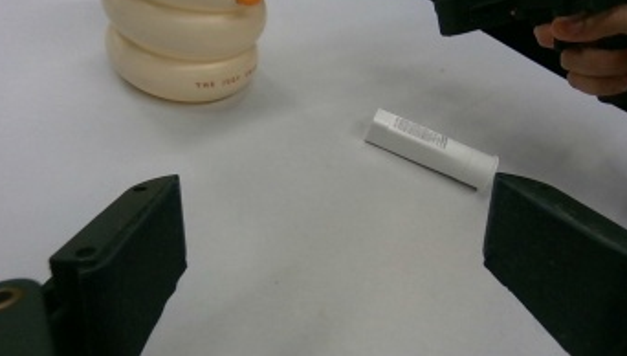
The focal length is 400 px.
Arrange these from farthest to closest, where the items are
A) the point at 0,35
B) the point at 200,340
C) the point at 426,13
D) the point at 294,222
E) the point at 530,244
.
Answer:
1. the point at 426,13
2. the point at 0,35
3. the point at 294,222
4. the point at 200,340
5. the point at 530,244

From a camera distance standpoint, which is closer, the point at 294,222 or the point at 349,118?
the point at 294,222

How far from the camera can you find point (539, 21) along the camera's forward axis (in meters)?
0.26

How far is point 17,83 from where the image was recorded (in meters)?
0.24

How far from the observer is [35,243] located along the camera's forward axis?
0.18 meters

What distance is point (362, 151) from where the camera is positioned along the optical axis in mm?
284

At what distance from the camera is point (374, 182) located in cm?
26.5

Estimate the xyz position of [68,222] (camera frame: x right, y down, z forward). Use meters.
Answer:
(-0.116, 0.021, 0.186)

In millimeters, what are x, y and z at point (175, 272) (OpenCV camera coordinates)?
(-32, 22, 91)

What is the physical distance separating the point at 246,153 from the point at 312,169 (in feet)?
0.14

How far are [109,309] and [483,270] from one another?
0.22 meters

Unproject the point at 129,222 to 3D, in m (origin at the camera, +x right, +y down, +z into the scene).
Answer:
(-0.034, 0.008, 0.074)

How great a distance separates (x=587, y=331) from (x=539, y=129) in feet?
1.16

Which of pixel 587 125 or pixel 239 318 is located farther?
pixel 587 125

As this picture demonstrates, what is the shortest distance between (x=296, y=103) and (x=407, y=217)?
4.69 inches

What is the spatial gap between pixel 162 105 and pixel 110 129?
38 mm

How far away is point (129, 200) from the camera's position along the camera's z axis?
3.20 inches

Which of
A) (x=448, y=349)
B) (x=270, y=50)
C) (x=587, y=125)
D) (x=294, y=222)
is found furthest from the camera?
(x=587, y=125)

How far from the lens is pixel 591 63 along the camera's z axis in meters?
0.26

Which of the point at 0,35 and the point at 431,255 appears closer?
the point at 431,255

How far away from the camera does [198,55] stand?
234 mm

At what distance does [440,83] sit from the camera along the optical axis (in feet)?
1.27

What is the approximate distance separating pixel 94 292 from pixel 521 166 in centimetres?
33.4
